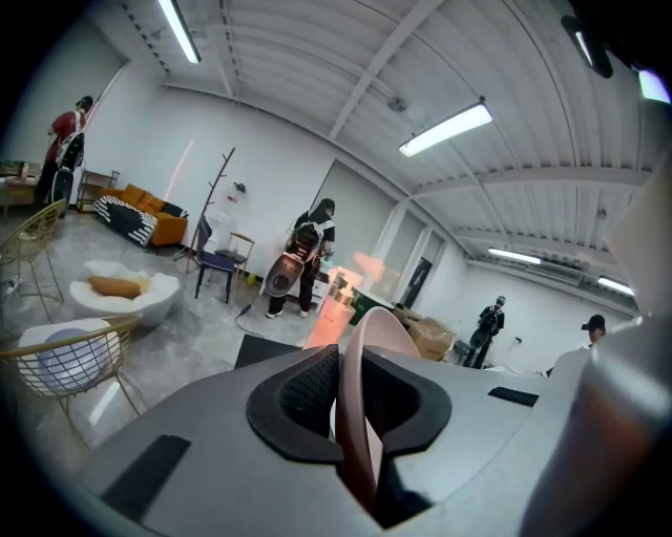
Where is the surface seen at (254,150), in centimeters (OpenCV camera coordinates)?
(-138.4, -188.8, 203.2)

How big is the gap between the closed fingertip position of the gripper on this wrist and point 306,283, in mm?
1878

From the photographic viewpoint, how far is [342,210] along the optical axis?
2.85m

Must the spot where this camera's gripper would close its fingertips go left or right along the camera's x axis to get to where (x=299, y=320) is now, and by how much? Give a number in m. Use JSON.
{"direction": "left", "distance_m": 0.545}

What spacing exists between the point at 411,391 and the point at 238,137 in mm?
3293

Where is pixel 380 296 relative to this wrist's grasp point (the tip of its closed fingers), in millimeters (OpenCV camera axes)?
(887, 594, 3387)

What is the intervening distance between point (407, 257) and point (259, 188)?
3.33 meters

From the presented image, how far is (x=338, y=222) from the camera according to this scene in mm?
2862

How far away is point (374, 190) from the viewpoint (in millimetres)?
2987

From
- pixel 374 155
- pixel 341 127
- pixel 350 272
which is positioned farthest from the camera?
pixel 374 155

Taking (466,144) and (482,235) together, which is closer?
(466,144)

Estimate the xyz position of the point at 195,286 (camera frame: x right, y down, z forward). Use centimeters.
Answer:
(-168.0, 22.4, 146.4)

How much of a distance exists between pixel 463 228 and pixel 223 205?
5077 millimetres

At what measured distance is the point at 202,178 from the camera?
6.034ft

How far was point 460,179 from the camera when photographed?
1953mm

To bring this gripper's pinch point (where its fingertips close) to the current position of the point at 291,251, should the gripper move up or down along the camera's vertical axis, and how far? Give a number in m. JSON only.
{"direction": "up", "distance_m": 0.216}

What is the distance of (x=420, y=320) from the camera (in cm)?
284.0

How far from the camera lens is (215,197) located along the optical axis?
6.484 ft

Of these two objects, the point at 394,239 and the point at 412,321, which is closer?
the point at 412,321

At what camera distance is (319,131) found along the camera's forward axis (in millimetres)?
2136

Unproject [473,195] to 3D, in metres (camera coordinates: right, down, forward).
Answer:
(2.284, -1.250, 2.147)

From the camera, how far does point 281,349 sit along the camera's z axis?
1.203 feet

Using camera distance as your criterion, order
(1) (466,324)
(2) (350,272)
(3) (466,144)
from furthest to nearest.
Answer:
1. (1) (466,324)
2. (3) (466,144)
3. (2) (350,272)

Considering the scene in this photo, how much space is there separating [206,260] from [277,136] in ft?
7.46

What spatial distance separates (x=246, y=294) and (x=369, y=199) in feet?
8.89

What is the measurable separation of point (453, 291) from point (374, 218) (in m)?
3.38

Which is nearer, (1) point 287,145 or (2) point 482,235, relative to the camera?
(1) point 287,145
